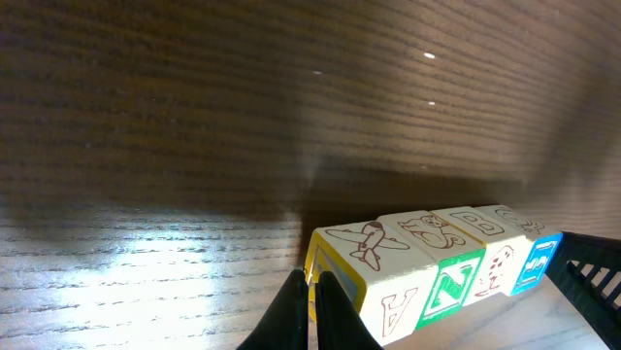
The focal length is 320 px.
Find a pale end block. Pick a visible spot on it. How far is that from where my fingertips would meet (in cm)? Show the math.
Where the fingertips would meet: at (309, 287), depth ≈ 9.5 cm
Pale end block: at (506, 242), depth ≈ 11.9 cm
Ahead = object depth - fingertip depth = 11.9 - 9.5 = 2.4 cm
Right of the fingertips ≈ 7.5 cm
Down from the fingertips ≈ -0.8 cm
Total distance = sqrt(ahead^2 + right^2 + down^2) = sqrt(2.4^2 + 7.5^2 + (-0.8)^2) = 7.9 cm
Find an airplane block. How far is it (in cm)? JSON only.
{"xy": [384, 271], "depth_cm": 9.0}
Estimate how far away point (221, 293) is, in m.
0.111
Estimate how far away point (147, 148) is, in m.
0.083
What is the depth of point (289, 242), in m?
0.116
